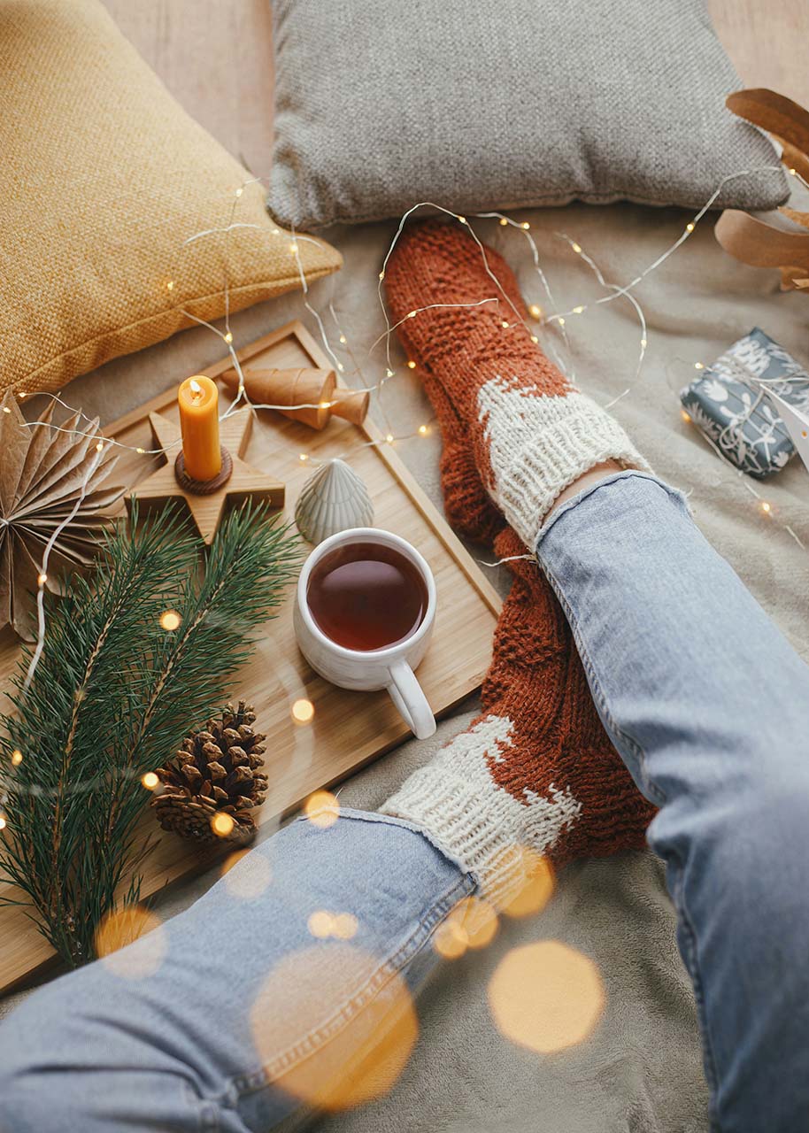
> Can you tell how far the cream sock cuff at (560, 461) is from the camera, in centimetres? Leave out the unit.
70.8
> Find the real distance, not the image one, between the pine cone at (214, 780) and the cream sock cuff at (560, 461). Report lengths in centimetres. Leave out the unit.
29.7
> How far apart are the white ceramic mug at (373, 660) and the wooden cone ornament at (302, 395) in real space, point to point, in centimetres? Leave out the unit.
20.7
